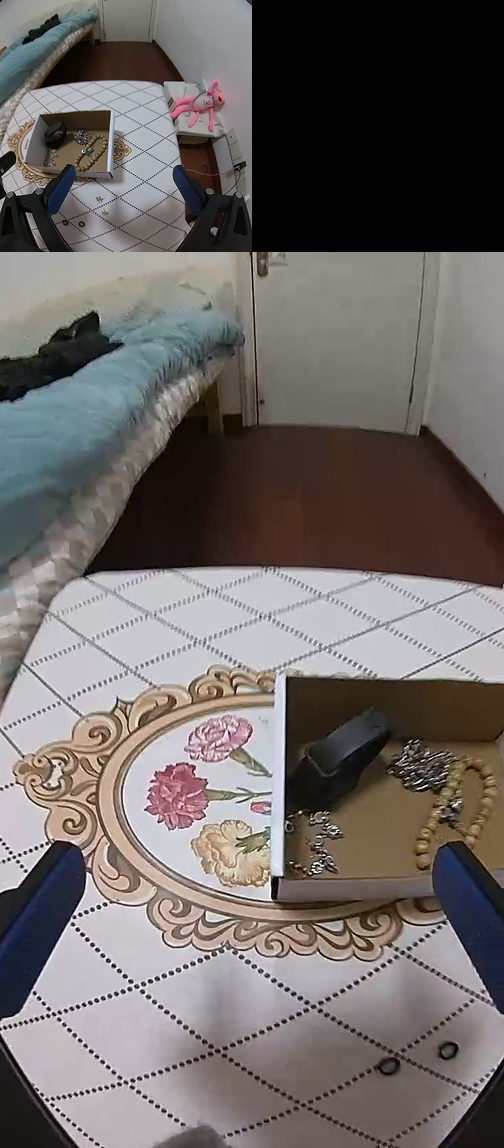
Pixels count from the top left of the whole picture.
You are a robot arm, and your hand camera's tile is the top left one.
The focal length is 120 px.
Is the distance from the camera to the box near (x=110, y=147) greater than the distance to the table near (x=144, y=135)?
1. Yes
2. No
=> 2
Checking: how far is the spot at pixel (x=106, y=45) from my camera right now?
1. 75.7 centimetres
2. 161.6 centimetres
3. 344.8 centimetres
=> 2
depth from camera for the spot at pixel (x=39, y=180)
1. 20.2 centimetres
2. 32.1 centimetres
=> 1
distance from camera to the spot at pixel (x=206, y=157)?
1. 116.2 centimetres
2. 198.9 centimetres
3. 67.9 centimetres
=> 3
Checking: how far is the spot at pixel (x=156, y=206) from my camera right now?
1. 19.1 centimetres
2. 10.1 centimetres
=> 1
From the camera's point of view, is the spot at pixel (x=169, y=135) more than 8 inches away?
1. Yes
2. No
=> 1
